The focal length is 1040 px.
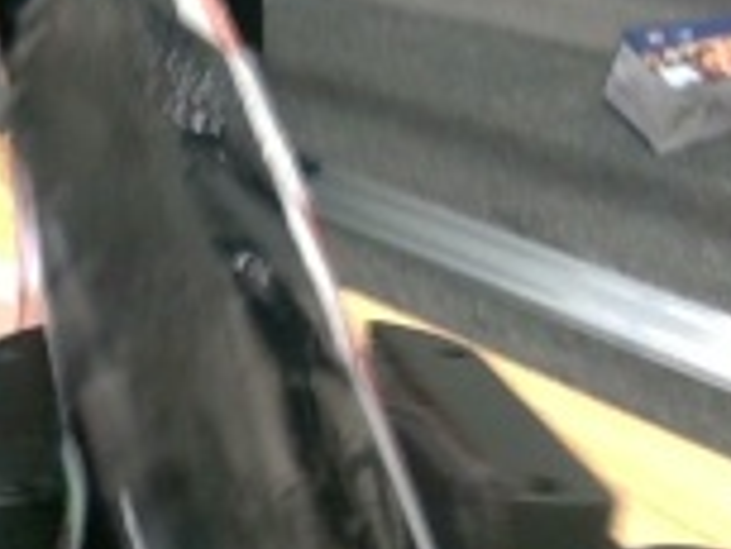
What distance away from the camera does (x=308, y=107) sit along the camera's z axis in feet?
4.733

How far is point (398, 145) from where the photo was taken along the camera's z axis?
4.524ft

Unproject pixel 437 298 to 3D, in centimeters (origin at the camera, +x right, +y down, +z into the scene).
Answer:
(7.3, 2.8, 119.6)

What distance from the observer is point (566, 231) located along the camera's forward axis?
4.167 feet

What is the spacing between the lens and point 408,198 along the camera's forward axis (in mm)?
1311

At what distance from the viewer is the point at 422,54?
4.980ft

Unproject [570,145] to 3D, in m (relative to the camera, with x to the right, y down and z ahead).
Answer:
(0.240, -0.155, 1.375)

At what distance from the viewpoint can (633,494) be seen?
0.293 metres

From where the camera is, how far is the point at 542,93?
1447 millimetres

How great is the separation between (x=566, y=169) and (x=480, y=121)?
0.439 ft

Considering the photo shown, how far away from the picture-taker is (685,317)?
3.868ft

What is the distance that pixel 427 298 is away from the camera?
119.6 cm

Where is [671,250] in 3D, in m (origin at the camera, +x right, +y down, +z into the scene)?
(0.324, -0.023, 1.248)
